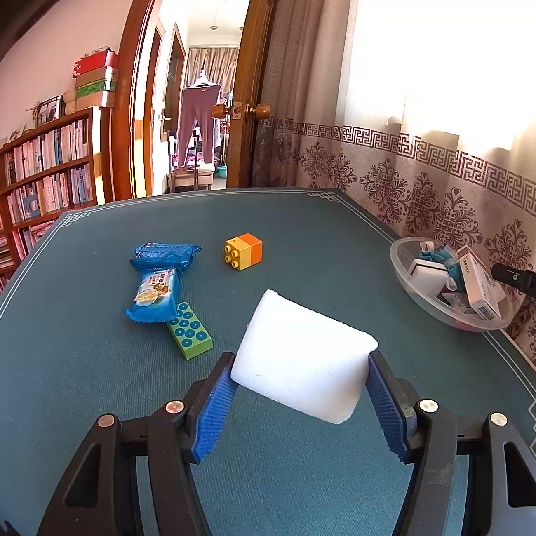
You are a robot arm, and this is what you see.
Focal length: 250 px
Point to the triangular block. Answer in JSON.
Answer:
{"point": null}
Locate an open doorway and estimate the distance from the camera (m). Answer in JSON.
Answer:
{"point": [199, 124], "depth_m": 2.050}
Point to the green brick, then give the depth in m. Answer in JSON.
Answer:
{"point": [189, 330], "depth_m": 0.215}
